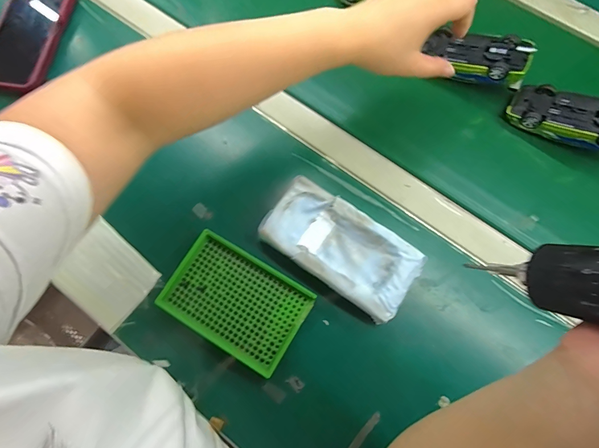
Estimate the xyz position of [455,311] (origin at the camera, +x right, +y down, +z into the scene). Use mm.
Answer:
(164, 93, 351)

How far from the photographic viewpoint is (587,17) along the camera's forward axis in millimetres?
438

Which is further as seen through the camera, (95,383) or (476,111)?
(476,111)

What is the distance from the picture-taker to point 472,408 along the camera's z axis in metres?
0.192

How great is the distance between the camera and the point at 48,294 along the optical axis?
1.899 feet

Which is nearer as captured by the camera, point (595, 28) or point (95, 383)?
point (95, 383)

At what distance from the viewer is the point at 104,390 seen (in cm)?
23.9

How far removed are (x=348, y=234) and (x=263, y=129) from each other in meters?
0.169

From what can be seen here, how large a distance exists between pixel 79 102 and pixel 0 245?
0.360ft

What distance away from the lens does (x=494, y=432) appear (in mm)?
170

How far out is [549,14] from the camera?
448 millimetres

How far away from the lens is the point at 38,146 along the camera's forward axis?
21.0cm

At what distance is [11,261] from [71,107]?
111 millimetres

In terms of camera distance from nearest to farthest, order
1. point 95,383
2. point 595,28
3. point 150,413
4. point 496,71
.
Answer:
point 95,383 → point 150,413 → point 496,71 → point 595,28

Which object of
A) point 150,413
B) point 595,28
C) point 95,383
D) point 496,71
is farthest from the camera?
point 595,28

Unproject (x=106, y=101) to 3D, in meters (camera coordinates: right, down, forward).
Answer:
(-0.143, -0.091, 0.245)

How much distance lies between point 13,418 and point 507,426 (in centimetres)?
25.6

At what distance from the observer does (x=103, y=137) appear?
0.254 m

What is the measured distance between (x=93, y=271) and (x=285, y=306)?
208 mm

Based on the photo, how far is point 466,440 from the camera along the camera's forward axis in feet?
0.612

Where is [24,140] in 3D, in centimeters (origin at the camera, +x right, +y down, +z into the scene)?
(-17.2, -5.2, 20.7)

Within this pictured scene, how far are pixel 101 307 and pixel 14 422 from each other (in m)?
0.185

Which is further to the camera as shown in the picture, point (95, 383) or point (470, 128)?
point (470, 128)
